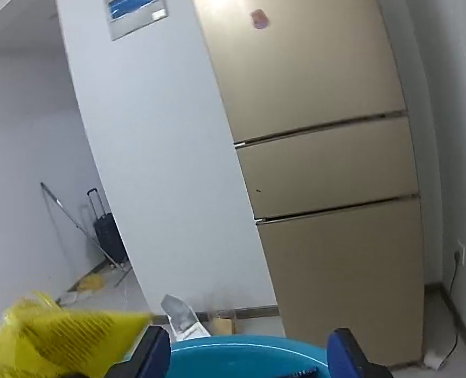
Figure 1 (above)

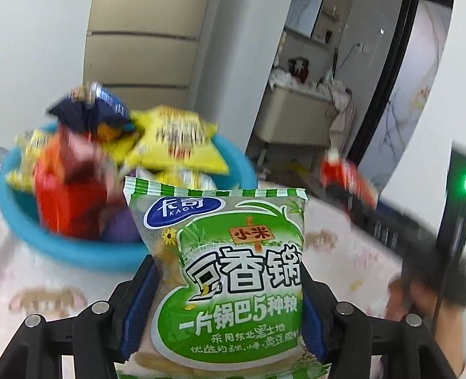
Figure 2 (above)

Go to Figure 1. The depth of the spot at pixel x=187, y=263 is 173.7 cm.
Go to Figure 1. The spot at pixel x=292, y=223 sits 99.9 cm from the camera.
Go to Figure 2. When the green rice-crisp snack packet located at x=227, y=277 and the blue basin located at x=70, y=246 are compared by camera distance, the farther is the blue basin.
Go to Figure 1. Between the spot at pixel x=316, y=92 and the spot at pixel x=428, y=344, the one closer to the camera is the spot at pixel x=316, y=92.
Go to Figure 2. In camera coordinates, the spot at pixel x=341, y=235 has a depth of 45.0 cm.
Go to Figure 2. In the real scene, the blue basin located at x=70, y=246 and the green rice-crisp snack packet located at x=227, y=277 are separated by 15.7 cm, point to point.
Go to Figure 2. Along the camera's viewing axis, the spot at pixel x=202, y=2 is 87.7 cm out.
